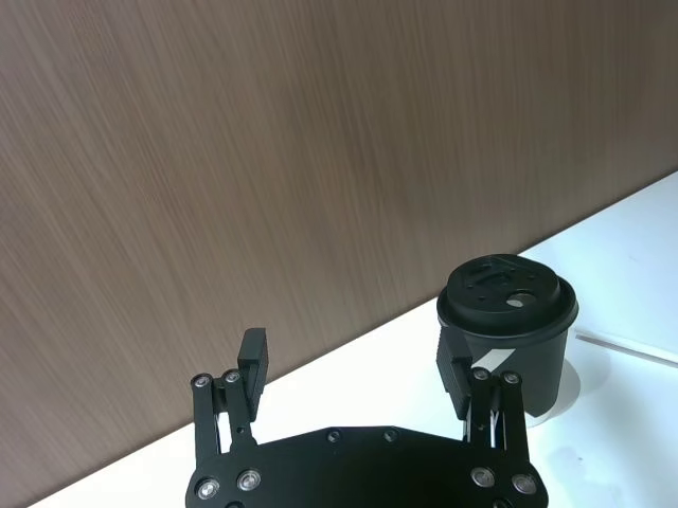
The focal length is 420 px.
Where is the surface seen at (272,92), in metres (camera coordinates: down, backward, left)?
(-0.137, -0.347, 0.054)

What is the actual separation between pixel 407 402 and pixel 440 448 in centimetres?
25.0

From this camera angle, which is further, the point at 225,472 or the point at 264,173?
the point at 264,173

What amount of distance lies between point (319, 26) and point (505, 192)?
282mm

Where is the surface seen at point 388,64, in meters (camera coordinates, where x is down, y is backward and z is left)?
(-0.177, -0.382, -0.046)

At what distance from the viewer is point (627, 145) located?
1.820ft

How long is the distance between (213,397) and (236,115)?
254mm

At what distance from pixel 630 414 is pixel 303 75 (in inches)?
14.19

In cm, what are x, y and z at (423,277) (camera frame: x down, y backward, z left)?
(2.5, -47.5, -9.7)

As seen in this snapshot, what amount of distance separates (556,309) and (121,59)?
1.123 feet

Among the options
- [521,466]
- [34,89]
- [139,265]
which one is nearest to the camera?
[521,466]

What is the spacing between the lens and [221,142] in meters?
0.342

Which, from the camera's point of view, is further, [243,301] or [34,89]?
[243,301]

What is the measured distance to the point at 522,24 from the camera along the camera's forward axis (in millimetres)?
429

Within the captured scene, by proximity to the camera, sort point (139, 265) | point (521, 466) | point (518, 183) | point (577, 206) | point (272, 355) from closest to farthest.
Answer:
point (521, 466) < point (139, 265) < point (272, 355) < point (518, 183) < point (577, 206)

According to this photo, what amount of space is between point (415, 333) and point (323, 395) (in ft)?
0.376

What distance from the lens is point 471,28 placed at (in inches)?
16.00

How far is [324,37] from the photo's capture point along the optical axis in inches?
13.83

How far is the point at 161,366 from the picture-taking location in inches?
14.78

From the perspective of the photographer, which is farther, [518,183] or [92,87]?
[518,183]

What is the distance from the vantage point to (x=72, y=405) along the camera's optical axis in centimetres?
35.3

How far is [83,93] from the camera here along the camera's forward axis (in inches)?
11.54

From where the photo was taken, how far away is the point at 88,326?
34.0 centimetres
